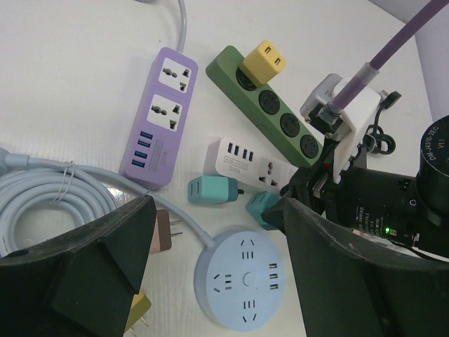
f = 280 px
- how much do we shift the wrist sideways to center the fingers on the teal plug located at 264,200
No need to be exact.
- right by 48 millimetres
- Is the gripper more to the left than the round blue socket hub is? Answer yes or no.
- yes
- In the approach direction, what's the distance between the fingertips and the round blue socket hub? No need to be exact.
- 15 millimetres
- Robot self-check: advance 60 millimetres in gripper direction; still short of the teal plug located at 264,200? Answer yes or no.
- yes
